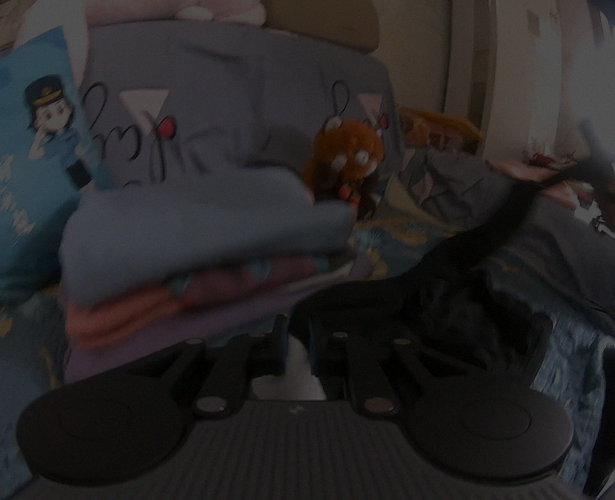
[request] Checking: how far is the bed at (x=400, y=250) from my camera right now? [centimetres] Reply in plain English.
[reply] Relative to the camera, the bed at (x=400, y=250) sits at a depth of 48.6 cm.
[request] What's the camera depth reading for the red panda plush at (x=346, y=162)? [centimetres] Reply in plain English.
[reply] The range from the camera to the red panda plush at (x=346, y=162) is 53.0 cm.
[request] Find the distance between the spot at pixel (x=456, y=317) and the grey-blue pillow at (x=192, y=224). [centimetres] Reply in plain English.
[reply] The distance separating the spot at pixel (x=456, y=317) and the grey-blue pillow at (x=192, y=224) is roughly 30.4 cm.
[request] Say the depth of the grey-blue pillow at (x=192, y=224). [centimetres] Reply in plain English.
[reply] The range from the camera to the grey-blue pillow at (x=192, y=224) is 24.8 cm.
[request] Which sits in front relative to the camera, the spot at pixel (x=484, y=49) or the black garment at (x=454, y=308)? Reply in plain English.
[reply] In this photo, of the spot at pixel (x=484, y=49) and the black garment at (x=454, y=308), the one closer to the camera is the black garment at (x=454, y=308).
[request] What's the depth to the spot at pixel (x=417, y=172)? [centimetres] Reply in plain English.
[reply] The distance between the lens and the spot at pixel (x=417, y=172) is 75.4 cm.
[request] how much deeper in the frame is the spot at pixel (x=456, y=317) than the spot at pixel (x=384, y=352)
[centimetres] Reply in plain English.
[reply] The additional distance from the camera to the spot at pixel (x=456, y=317), beyond the spot at pixel (x=384, y=352), is 20.3 cm.
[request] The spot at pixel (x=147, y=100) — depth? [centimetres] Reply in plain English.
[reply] Seen from the camera, the spot at pixel (x=147, y=100) lies at a depth of 45.3 cm.
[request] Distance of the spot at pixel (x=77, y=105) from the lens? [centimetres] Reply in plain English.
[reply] The estimated depth of the spot at pixel (x=77, y=105) from the camera is 32.1 cm.
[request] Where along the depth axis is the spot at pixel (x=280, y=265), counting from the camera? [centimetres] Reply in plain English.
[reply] Along the camera's viewing axis, the spot at pixel (x=280, y=265) is 29.0 cm out.
